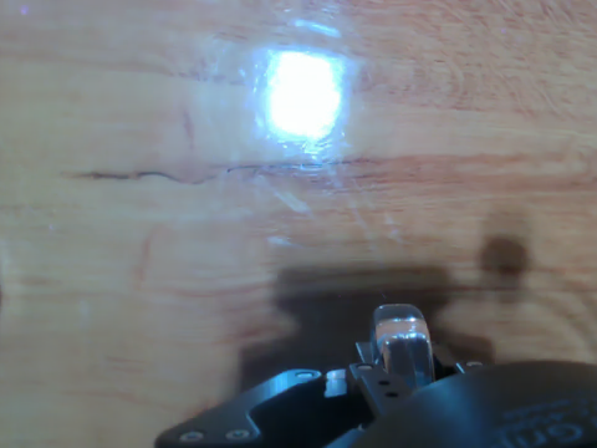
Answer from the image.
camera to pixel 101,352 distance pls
approx. 0.322m
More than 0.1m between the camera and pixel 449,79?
yes
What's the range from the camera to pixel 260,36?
approx. 0.307m
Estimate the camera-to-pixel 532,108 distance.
approx. 0.311m
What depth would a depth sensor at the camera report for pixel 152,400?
approx. 0.325m
